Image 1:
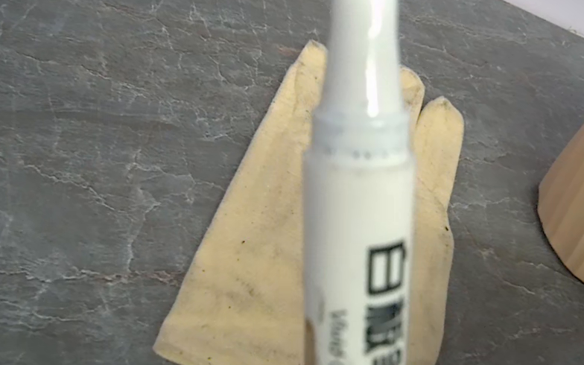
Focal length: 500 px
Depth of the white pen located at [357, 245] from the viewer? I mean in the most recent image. 5.5 cm
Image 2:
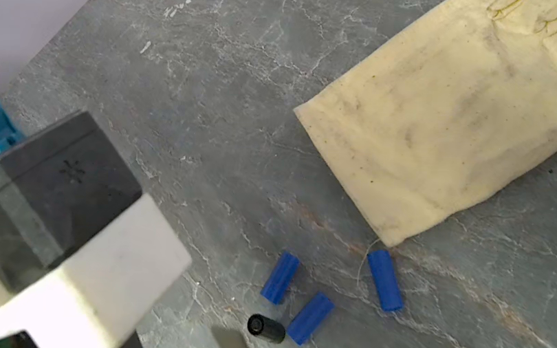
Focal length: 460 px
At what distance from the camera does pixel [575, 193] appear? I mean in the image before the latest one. 30.9 cm
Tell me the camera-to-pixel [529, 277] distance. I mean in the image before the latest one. 32.1 cm
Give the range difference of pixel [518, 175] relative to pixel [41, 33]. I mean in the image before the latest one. 6.5 cm
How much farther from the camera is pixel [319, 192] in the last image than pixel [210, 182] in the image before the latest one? 7.3 cm
